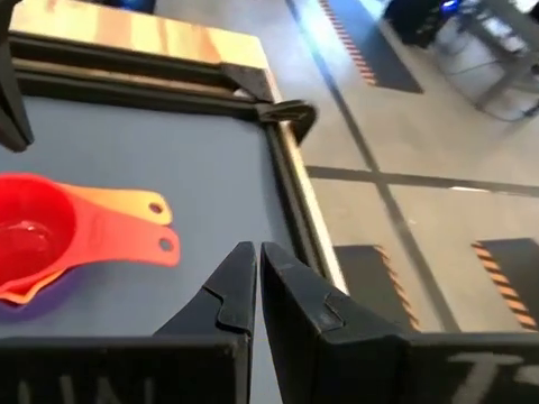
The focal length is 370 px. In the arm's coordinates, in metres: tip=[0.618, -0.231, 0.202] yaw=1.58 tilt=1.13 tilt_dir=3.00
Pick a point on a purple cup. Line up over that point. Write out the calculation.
Purple cup: at (6, 314)
Spot straight below the gripper: below the image
Gap right in the image ≈ -0.107 m
Gap up in the image ≈ 0.043 m
Image right, in the arm's axes = (cos(yaw), sin(yaw)) = (cos(1.58), sin(1.58)) = (-0.009, 1.000)
Image up, in the arm's axes = (-sin(yaw), cos(yaw)) = (-1.000, -0.009)
Move = gap right · image right + gap up · image up = -0.107 · (-0.009, 1.000) + 0.043 · (-1.000, -0.009) = (-0.042, -0.107) m
Target = tip + move = (0.618, -0.231) + (-0.042, -0.107) = (0.576, -0.338) m
Distance to move = √((-0.042)² + (-0.107)²) = 0.115 m
Lined up already (within 0.02 m)? 0.115 ≥ 0.02, so no
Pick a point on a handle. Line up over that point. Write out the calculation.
Handle: at (140, 203)
Spot straight below the gripper: below the image
Gap right in the image ≈ -0.039 m
Gap up in the image ≈ 0.109 m
Image right, in the arm's axes = (cos(yaw), sin(yaw)) = (cos(1.58), sin(1.58)) = (-0.009, 1.000)
Image up, in the arm's axes = (-sin(yaw), cos(yaw)) = (-1.000, -0.009)
Move = gap right · image right + gap up · image up = -0.039 · (-0.009, 1.000) + 0.109 · (-1.000, -0.009) = (-0.109, -0.040) m
Target = tip + move = (0.618, -0.231) + (-0.109, -0.040) = (0.509, -0.271) m
Distance to move = √((-0.109)² + (-0.040)²) = 0.116 m
Lined up already (within 0.02 m)? 0.116 ≥ 0.02, so no
